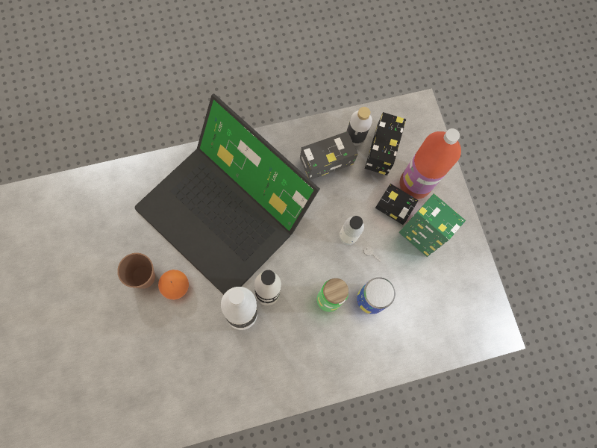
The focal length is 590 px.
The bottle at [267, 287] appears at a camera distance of 1.27 m.
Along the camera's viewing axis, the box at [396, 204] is 1.50 m out.
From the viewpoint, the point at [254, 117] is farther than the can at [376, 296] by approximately 0.87 m.
